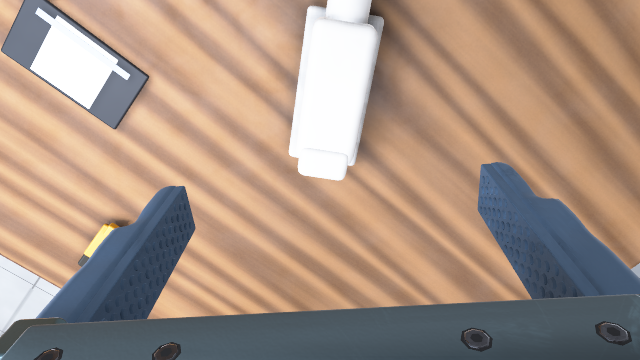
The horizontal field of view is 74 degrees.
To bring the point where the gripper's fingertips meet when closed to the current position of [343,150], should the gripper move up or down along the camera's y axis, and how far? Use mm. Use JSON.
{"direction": "up", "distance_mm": 30}

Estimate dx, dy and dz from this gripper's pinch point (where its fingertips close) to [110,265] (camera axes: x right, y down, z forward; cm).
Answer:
(-6.2, 1.7, -4.7)

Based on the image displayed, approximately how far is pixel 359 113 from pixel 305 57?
6.9 centimetres

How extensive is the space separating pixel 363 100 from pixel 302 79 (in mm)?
63

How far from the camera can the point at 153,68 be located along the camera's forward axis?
36.6 centimetres

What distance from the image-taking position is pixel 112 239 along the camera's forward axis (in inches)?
5.10

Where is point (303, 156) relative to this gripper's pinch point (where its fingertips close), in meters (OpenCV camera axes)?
(-0.018, -0.025, 0.173)

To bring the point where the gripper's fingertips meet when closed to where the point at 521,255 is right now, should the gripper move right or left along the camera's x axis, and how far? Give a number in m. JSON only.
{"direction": "right", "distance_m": 0.054}

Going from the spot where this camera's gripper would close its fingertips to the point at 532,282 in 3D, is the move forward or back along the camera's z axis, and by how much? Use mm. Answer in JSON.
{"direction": "back", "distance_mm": 46}

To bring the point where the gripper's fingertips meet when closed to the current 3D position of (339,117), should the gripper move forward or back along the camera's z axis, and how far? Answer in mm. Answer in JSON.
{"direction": "forward", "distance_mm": 162}

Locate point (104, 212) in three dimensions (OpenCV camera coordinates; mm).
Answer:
(-219, 33, 431)

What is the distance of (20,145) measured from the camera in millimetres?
402

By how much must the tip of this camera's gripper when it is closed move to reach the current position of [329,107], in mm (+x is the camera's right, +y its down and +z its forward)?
(3, -62, 159)

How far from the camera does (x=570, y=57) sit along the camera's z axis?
1.151ft

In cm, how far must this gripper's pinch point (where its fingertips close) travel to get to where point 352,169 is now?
24.0

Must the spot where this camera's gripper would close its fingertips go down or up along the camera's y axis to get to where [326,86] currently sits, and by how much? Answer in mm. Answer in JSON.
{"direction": "up", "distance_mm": 76}

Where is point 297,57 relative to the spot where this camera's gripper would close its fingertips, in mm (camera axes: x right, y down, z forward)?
(-23, -110, 194)

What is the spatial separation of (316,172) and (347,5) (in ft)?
0.416

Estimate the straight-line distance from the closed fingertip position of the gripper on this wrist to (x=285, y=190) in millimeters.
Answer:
253

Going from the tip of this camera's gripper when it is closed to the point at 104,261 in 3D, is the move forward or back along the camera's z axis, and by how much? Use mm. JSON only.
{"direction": "back", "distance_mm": 44}
